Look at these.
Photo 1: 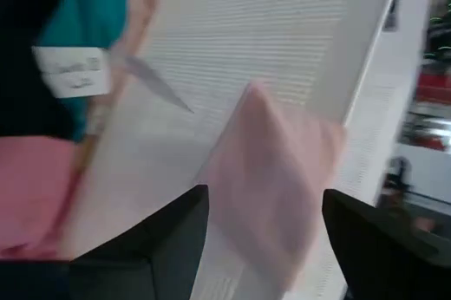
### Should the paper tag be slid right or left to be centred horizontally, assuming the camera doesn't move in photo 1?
Right.

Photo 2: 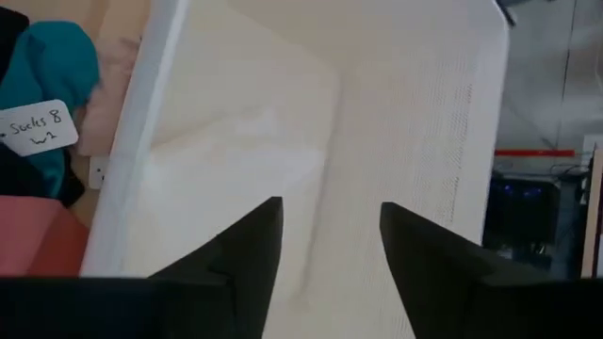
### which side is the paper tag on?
Left.

